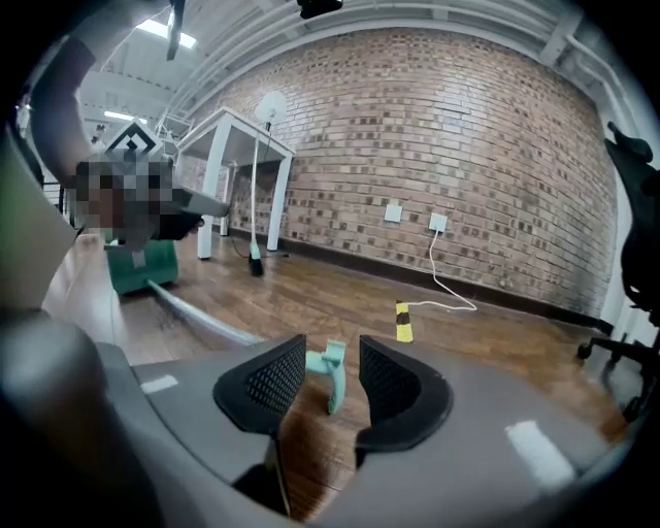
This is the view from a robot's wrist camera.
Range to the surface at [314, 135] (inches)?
37.1in
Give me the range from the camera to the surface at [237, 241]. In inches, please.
47.8in
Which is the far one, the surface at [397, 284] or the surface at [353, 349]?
the surface at [397, 284]
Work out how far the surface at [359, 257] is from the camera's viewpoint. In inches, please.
36.7in
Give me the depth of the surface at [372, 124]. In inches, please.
31.0in
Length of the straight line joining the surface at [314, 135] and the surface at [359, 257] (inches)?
36.8in
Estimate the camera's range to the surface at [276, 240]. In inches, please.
43.2in
